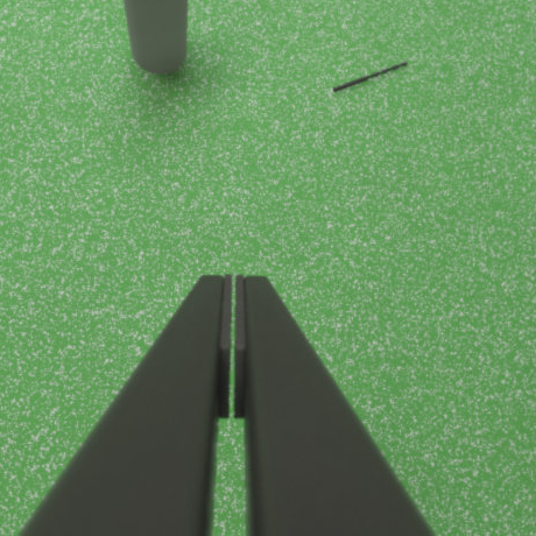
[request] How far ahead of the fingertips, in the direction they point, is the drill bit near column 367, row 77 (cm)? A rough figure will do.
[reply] 24 centimetres
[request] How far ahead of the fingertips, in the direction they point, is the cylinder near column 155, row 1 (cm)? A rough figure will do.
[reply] 17 centimetres
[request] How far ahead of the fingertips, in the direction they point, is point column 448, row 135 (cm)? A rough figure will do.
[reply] 23 centimetres
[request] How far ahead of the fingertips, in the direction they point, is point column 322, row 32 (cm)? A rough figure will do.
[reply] 26 centimetres
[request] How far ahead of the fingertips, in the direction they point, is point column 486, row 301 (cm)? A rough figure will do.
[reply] 18 centimetres
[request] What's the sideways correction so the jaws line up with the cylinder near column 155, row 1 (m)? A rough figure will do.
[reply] Left 0.04 metres
